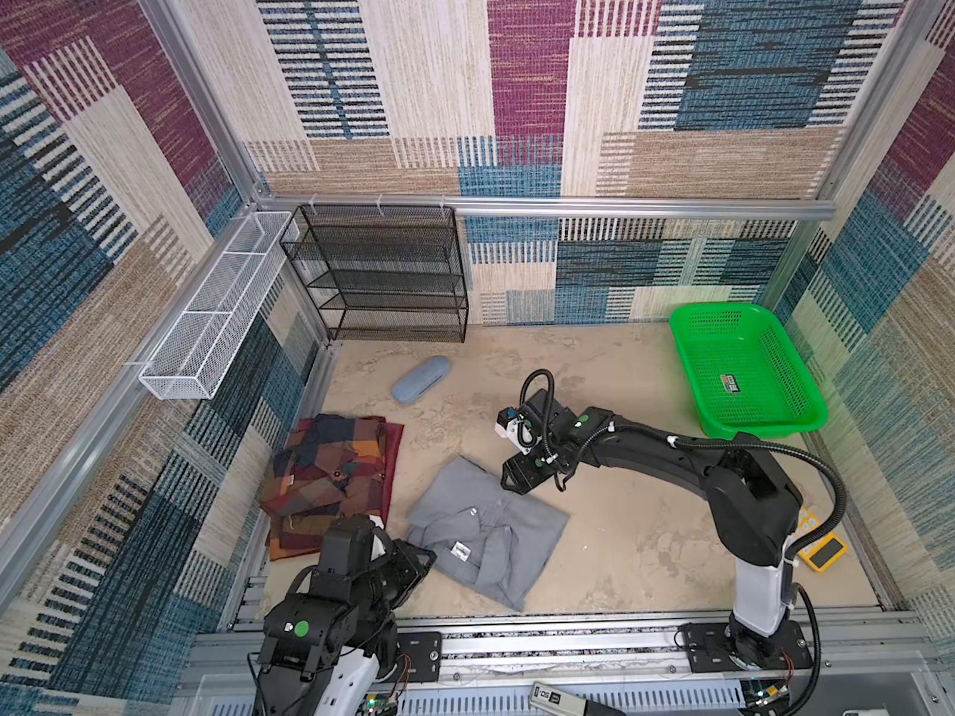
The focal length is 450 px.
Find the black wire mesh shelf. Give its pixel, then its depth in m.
(372, 272), 1.131 m
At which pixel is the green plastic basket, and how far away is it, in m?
(745, 378), 1.117 m
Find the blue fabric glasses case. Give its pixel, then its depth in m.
(433, 370), 1.113 m
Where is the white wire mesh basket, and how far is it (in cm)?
(198, 348), 73.0 cm
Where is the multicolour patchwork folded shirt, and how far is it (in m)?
(294, 468), 0.919 m
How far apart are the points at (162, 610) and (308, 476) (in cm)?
29.1
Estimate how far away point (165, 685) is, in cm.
70.6
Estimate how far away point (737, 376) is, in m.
1.12
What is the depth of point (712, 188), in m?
0.98
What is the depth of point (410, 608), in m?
0.80
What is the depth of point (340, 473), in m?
0.90
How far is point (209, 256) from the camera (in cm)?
81.3
